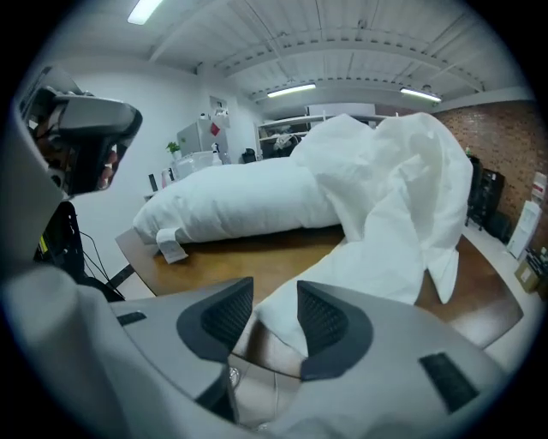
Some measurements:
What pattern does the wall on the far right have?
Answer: A brick pattern
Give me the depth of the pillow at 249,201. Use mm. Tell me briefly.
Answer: Maybe 196 millimeters.
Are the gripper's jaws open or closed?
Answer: The gripper's jaws are open.
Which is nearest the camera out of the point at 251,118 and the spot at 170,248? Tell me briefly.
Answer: The spot at 170,248, it seems.
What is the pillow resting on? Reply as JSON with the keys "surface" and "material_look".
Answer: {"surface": "table", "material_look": "brown wood"}
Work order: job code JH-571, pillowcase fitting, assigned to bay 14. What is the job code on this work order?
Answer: The job code is JH-571.
